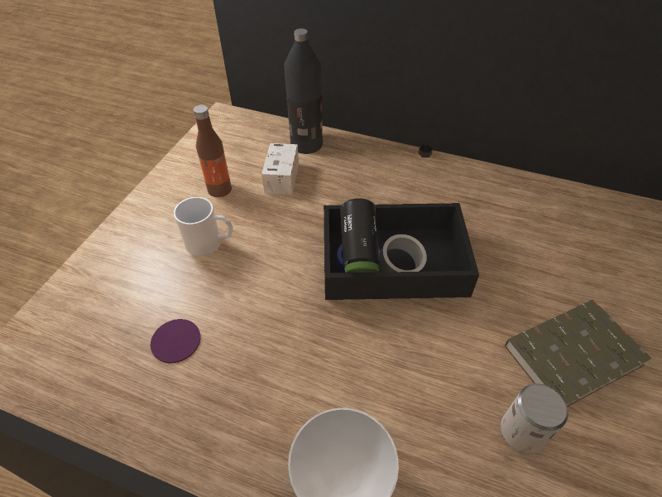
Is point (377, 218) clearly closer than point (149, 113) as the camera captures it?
Yes

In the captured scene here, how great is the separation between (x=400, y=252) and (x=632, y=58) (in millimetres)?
667

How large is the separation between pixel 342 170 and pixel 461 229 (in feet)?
1.245

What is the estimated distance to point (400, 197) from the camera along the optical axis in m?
1.194

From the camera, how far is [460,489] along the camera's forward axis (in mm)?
762

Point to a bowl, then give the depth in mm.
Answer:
(342, 456), 791 mm

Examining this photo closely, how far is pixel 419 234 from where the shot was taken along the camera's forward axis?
111.1 centimetres

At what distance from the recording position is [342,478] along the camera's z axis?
76.9 cm

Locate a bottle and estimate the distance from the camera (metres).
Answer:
(304, 94), 1.171 metres

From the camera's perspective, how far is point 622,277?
1.032m

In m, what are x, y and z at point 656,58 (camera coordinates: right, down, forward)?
(0.707, -0.412, 1.055)

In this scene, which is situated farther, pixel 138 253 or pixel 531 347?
pixel 138 253

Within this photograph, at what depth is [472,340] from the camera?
3.062ft

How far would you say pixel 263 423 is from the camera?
0.831 meters

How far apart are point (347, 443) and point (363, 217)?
1.368ft

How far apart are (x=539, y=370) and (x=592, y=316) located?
6.88 inches

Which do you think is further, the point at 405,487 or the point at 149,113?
the point at 149,113

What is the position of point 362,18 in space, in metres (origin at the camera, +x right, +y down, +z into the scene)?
(0.078, -0.579, 1.226)

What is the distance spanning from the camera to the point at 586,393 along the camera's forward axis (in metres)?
0.837
